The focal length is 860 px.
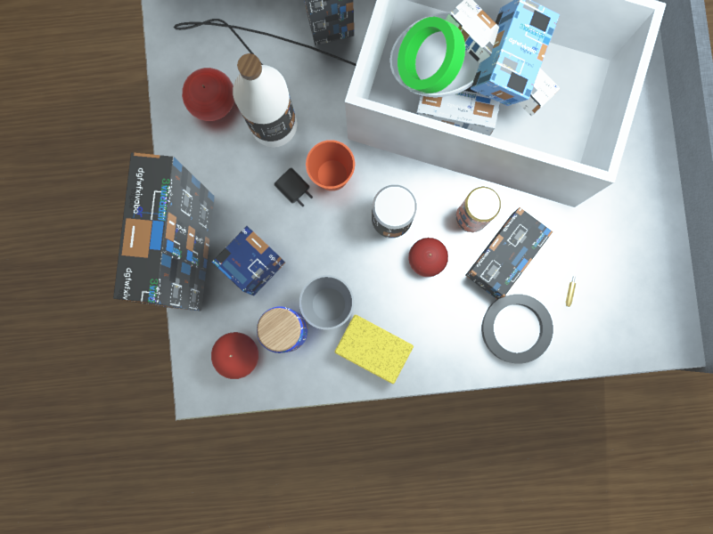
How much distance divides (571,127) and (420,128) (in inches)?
12.85

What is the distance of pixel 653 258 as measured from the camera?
1373 millimetres

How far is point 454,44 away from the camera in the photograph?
1.187 meters

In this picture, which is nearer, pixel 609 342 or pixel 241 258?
pixel 241 258

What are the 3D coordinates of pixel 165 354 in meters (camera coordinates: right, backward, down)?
(-0.449, -2.026, 0.206)

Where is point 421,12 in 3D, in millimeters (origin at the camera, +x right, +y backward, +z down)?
(105, -1407, -417)

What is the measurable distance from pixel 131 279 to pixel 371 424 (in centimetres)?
104.5

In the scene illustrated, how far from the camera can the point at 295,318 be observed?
1.238 m

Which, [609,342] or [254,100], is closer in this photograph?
[254,100]

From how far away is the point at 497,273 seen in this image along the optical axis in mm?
1296

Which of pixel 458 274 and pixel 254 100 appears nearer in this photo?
pixel 254 100

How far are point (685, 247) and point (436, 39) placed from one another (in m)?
0.516

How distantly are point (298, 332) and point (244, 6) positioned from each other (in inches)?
22.03

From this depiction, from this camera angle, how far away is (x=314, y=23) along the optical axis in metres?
1.312

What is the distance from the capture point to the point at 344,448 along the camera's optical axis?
6.574 ft

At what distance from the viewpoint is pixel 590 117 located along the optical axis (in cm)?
139.0

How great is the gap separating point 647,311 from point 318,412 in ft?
2.917

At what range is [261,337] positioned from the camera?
4.054ft

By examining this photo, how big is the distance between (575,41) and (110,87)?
118.3 centimetres

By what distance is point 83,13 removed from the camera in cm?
209.8

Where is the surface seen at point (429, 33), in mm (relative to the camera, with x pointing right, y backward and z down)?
(105, -1246, -338)
